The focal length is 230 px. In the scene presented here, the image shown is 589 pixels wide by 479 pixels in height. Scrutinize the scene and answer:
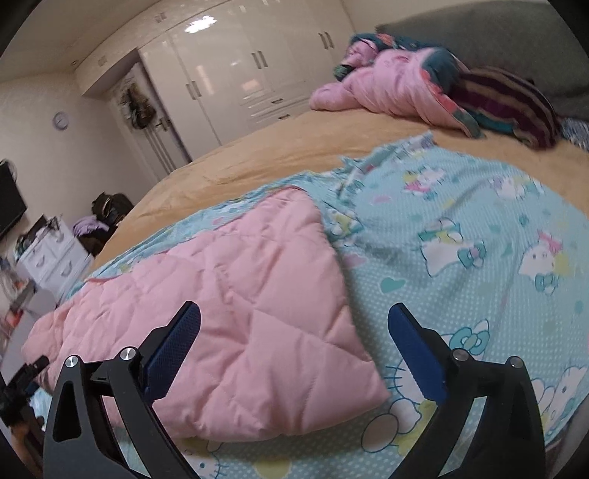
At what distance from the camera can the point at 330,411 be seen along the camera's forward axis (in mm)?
108

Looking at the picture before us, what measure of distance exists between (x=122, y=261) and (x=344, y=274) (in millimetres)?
706

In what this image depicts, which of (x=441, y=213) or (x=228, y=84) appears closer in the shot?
(x=441, y=213)

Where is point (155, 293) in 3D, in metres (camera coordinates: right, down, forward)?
(-0.153, 0.060, 0.218)

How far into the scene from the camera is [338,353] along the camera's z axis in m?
0.12

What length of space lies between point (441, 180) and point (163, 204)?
1079mm

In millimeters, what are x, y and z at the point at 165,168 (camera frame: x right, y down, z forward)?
(-1899, -1049, 2937)

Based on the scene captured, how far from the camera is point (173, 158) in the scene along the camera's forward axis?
9.139 ft

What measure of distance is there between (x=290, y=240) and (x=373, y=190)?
274 millimetres

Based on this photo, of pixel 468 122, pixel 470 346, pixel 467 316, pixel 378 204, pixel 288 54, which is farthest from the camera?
pixel 288 54

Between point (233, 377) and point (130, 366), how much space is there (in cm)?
10.6

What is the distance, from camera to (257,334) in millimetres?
155

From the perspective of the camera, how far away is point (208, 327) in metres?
0.17

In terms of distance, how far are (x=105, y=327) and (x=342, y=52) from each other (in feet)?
10.05

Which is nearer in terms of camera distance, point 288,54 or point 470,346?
point 470,346

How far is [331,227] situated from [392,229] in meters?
0.10

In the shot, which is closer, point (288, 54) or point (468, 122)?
point (468, 122)

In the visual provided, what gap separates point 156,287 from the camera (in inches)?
8.97

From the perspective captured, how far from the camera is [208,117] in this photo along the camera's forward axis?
7.516ft

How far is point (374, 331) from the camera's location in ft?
0.69

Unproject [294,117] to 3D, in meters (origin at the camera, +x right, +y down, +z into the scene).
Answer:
(-0.001, -0.906, 1.562)

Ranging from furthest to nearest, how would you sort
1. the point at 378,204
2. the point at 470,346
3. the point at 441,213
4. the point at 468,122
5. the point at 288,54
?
the point at 288,54 > the point at 468,122 > the point at 378,204 > the point at 441,213 > the point at 470,346

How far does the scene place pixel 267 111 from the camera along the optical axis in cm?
237.6
